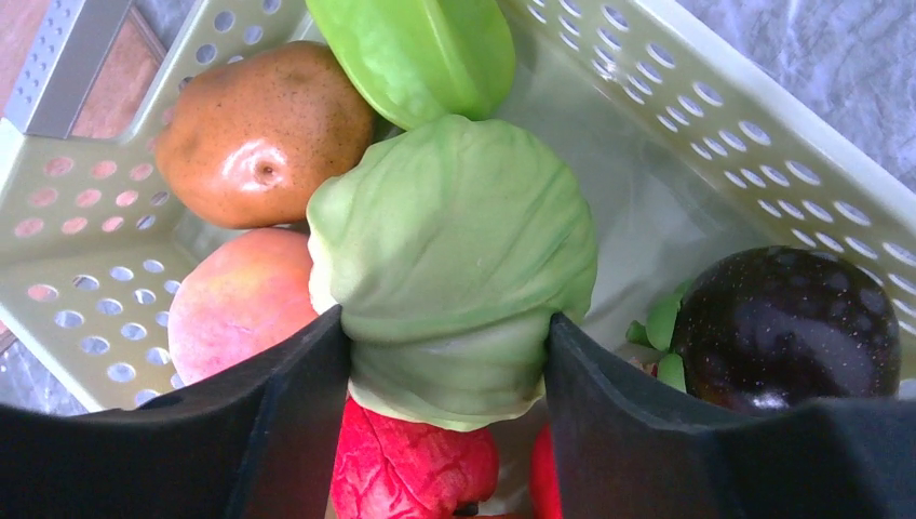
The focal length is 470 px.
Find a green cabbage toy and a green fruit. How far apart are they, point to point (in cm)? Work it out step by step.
Green cabbage toy: at (454, 237), depth ~ 11.9 cm
Green fruit: at (421, 49), depth ~ 15.0 cm
Offset in the image plane ~ 6.3 cm
Depth offset = 15.0 - 11.9 = 3.1 cm
Total distance = sqrt(offset in the image plane**2 + depth offset**2) = sqrt(6.3**2 + 3.1**2) = 7.0 cm
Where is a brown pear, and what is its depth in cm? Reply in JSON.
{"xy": [258, 135], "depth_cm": 16.6}
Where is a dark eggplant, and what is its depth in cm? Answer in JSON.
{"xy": [789, 324], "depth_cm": 13.1}
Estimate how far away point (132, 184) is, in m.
0.198
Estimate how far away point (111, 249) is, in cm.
21.0
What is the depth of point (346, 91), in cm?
17.0
